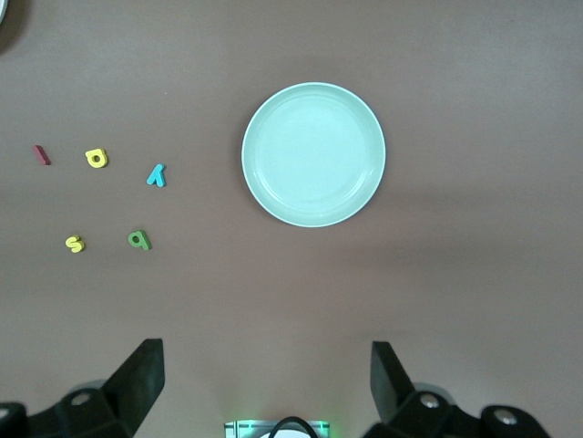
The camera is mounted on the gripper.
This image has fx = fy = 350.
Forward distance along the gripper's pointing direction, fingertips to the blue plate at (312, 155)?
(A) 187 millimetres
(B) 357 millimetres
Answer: B
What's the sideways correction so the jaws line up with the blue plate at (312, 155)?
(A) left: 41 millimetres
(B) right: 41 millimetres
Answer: B
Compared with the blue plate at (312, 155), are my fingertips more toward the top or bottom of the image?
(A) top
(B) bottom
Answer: B
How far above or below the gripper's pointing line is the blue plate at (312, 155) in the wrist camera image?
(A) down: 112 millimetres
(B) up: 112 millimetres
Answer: B
